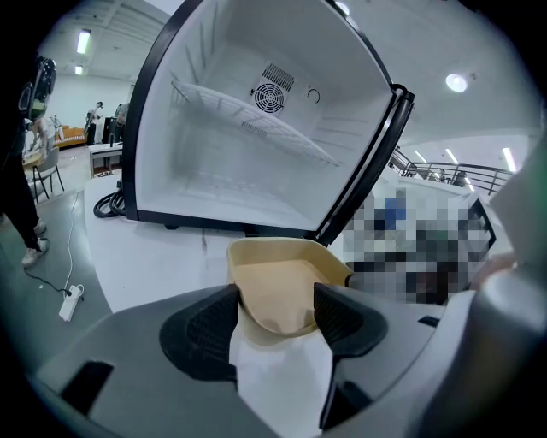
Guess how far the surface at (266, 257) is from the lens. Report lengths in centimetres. 14.4
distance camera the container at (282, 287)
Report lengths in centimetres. 13.3
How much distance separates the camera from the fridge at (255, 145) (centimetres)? 34.0
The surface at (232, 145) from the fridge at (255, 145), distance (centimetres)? 6.9
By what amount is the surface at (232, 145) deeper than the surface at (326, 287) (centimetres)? 23.0
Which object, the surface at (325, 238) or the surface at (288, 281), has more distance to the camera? surface at (325, 238)
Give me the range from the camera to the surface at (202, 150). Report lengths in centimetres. 28.7
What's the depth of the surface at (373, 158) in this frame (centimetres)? 23.2
